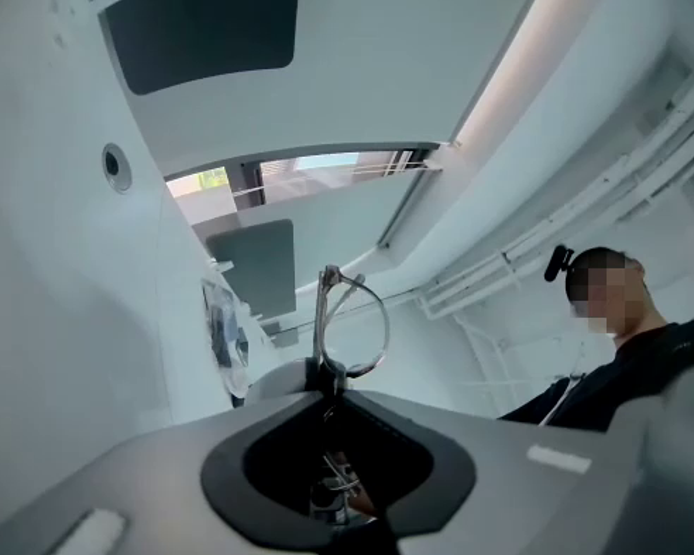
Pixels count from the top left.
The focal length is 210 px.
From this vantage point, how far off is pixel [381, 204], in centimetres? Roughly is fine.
Pixel [381, 204] sits about 102 cm away.

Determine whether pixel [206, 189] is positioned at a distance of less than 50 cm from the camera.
No.

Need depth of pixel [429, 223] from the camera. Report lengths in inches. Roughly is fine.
About 44 in from the camera.

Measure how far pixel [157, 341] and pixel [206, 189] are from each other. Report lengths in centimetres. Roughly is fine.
About 66 cm, straight-line.

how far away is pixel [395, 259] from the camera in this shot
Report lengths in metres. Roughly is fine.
That's 1.53 m.

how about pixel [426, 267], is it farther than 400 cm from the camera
No.

